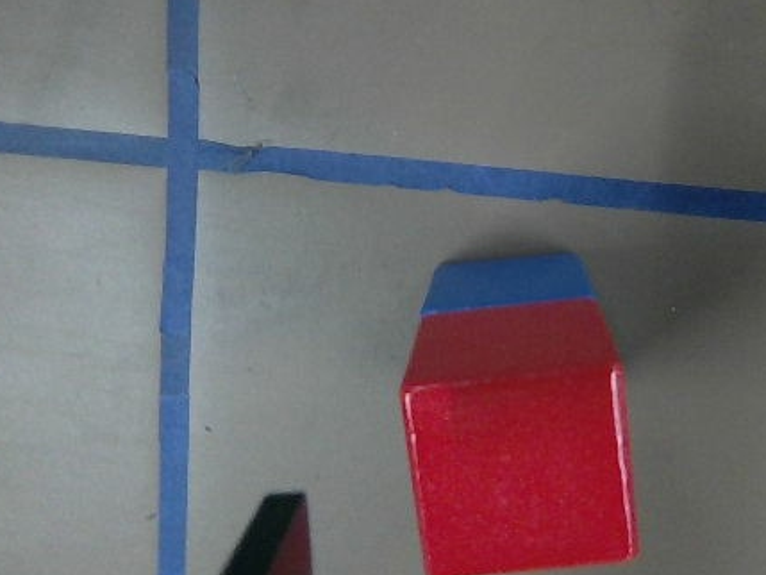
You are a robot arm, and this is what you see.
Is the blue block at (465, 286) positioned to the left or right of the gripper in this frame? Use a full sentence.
With respect to the fingers, the blue block at (465, 286) is located on the left.
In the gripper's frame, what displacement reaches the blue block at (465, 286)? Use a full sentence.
The gripper should go 0.8 inches left, 1.0 inches up and 3.6 inches forward.
